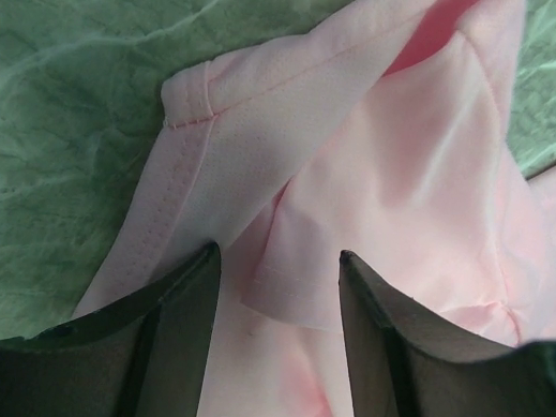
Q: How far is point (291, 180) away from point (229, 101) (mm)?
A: 43mm
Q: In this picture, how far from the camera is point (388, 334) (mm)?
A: 76mm
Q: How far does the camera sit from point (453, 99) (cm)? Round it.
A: 14cm
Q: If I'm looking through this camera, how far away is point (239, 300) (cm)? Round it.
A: 17cm
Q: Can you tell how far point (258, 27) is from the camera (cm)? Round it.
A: 12cm
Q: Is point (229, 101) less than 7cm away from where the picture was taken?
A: no
